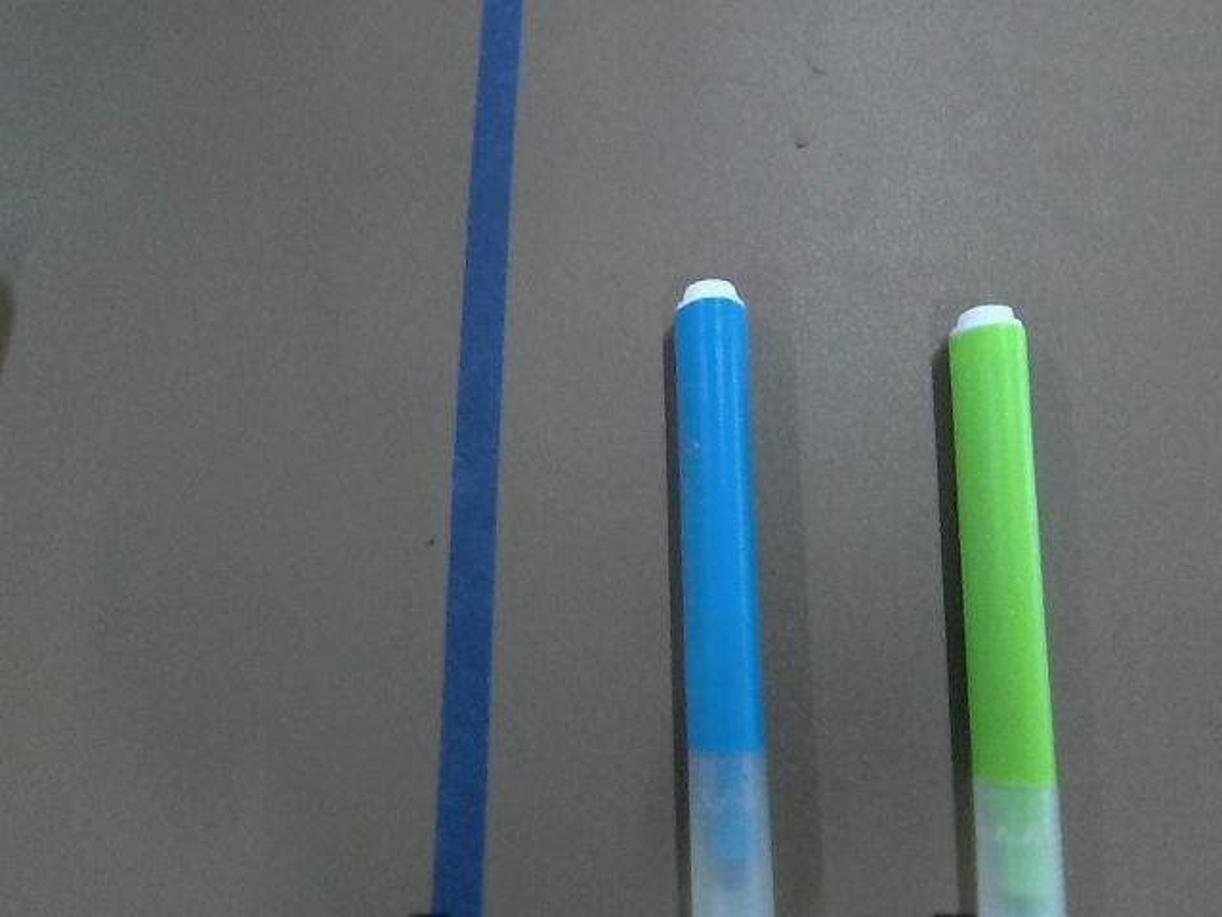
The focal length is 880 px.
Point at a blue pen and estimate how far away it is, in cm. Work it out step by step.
Location: (728, 763)
Edges: (684, 599), (757, 597)
Apparent size = √((757 − 684)² + (599 − 597)²) = 73 px
True size ≈ 1.4 cm
Depth = focal length × true size / apparent size = 880 × 1.4 / 73 = 16.9 cm
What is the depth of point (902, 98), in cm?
21.4
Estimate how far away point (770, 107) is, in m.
0.215
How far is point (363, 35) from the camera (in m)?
0.222
